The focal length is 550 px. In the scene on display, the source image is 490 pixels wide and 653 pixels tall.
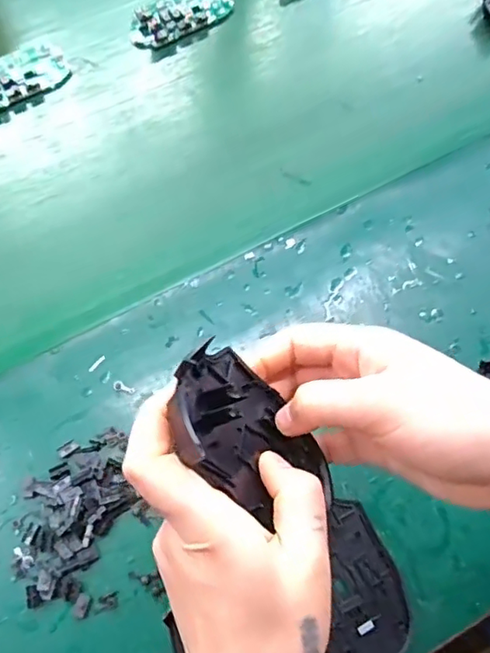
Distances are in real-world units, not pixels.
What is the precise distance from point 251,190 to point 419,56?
8.57 inches

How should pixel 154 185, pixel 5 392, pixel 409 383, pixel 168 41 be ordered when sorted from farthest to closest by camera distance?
1. pixel 168 41
2. pixel 154 185
3. pixel 5 392
4. pixel 409 383

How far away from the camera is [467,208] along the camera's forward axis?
0.469 m

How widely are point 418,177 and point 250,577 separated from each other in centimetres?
37.9

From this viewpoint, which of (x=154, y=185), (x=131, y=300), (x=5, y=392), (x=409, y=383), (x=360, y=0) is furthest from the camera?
(x=360, y=0)

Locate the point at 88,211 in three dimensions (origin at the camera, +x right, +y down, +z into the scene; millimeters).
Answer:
(-127, -91, 455)

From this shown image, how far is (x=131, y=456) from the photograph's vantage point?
0.211 meters

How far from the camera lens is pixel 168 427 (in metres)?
0.217

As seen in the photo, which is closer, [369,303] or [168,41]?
[369,303]

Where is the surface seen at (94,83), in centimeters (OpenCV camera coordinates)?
(-13.2, -20.8, 50.2)

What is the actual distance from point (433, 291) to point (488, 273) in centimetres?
4.9

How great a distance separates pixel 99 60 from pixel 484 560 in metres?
0.506

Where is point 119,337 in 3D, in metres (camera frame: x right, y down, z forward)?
(-0.092, 0.009, 0.401)

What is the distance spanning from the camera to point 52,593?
319 mm

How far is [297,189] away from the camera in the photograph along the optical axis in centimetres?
47.2

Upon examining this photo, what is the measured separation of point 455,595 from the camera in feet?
1.160

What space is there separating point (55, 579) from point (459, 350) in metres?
0.324

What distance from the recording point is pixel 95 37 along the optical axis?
52.2 cm

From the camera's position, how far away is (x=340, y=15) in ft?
1.873

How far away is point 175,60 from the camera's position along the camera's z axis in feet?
1.711

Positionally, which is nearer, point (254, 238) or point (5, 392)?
point (5, 392)

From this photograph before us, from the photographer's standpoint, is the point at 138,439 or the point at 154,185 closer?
the point at 138,439

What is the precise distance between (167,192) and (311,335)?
240 mm
